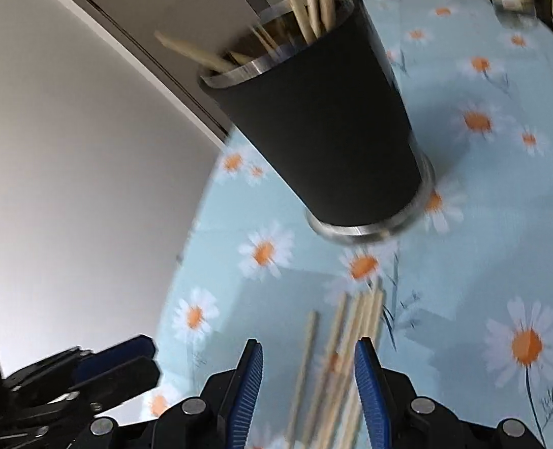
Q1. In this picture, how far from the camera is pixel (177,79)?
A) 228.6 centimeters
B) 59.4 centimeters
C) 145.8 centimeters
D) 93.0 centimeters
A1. C) 145.8 centimeters

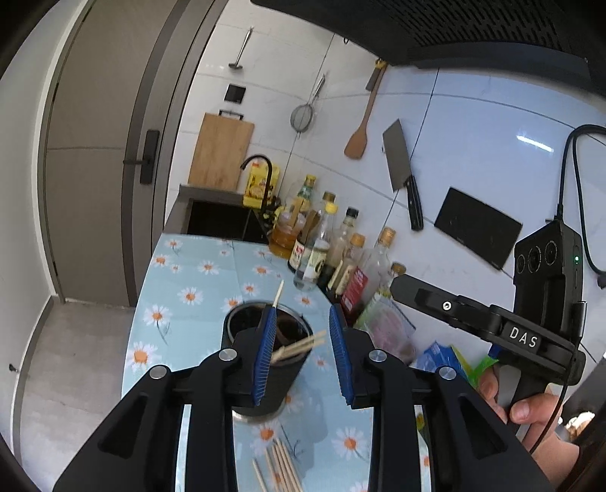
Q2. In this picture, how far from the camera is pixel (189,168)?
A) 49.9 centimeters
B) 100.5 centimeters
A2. B) 100.5 centimeters

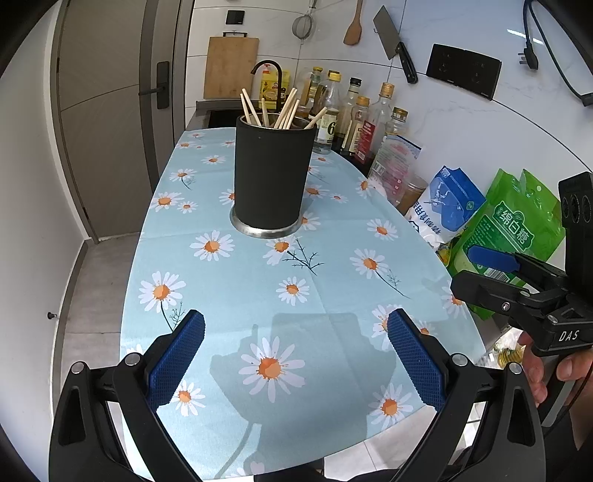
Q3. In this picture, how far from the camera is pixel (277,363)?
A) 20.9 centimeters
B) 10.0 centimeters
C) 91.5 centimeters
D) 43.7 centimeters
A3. A) 20.9 centimeters

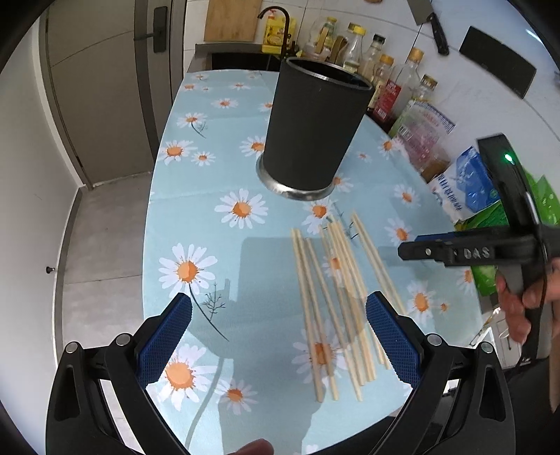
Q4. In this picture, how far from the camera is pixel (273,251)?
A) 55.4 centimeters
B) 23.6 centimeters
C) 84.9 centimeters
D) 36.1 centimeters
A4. B) 23.6 centimeters

